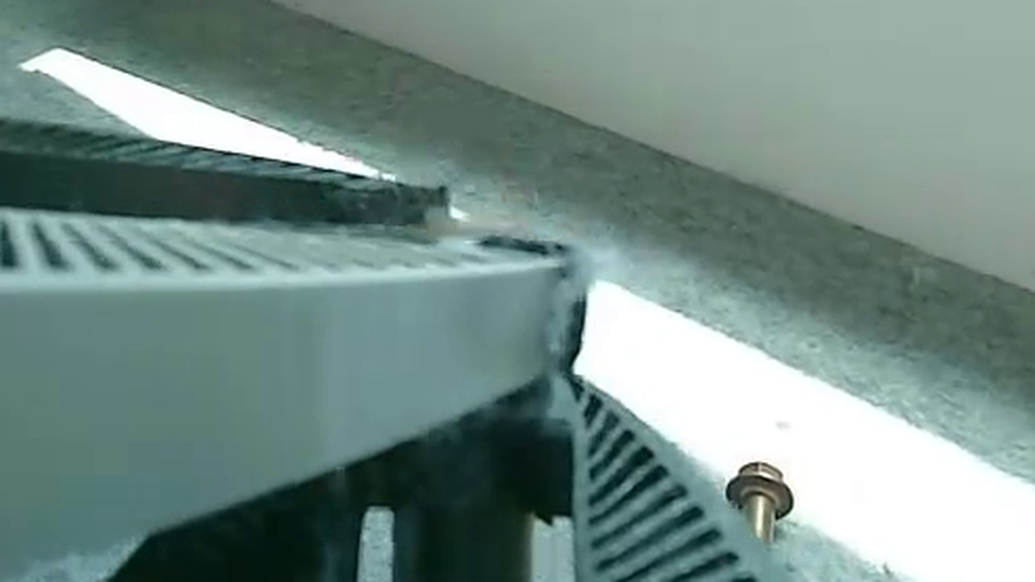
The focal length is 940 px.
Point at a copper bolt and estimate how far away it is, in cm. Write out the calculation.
Pixel: (757, 490)
Endpoints: (741, 468), (779, 517)
Size in pixels = √((779 − 741)² + (517 − 468)²) = 62 px
Physical size ≈ 1.8 cm
Distance from the camera = focal length × physical size ÷ size in pixels = 940 × 1.8 ÷ 62 = 27.3 cm
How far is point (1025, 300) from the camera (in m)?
0.433
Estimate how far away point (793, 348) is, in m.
0.379
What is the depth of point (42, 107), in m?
0.489
